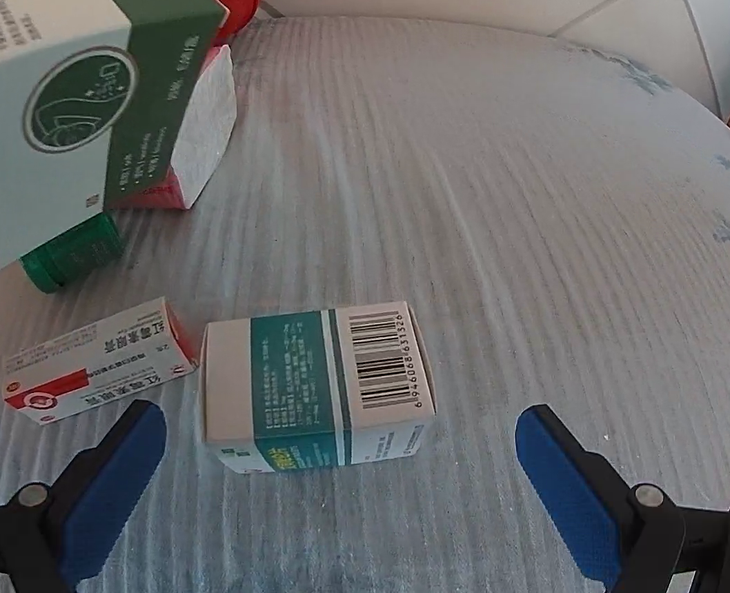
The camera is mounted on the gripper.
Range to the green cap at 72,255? 5.6 in
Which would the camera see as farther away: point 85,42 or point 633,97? point 633,97
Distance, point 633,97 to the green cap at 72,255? 16.8 in
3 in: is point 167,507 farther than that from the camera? yes
